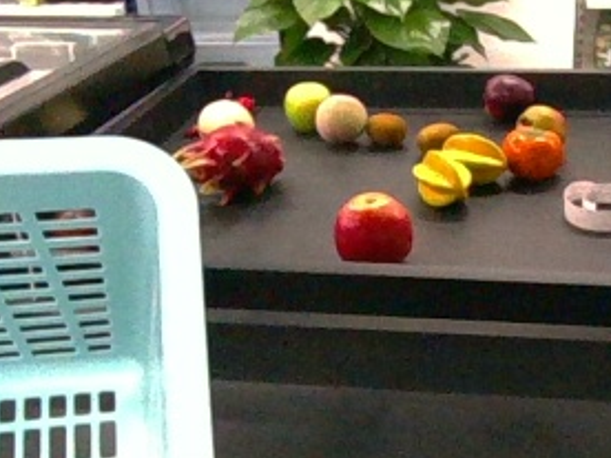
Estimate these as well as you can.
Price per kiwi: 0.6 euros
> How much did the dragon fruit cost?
I can't tell what it cost from the photo.
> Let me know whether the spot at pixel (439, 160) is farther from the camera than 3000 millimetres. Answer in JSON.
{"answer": false}
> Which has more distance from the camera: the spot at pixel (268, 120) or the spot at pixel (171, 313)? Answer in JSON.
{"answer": "spot at pixel (268, 120)"}
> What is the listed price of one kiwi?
One kiwi is listed at 0.6 euros.
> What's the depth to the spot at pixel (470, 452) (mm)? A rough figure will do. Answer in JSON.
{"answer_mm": 755}
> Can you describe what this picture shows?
Assorted fruit, including a dragon fruit, star fruit and a red apple-like fruit, sits on a black surface with a raised rim, with a light blue plastic basket at the left and a leafy green plant behind.
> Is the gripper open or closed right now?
I can't tell, because no gripper fingers are clearly visible in the photo.
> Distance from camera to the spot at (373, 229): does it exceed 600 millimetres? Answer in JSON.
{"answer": true}
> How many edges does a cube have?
Twelve edges
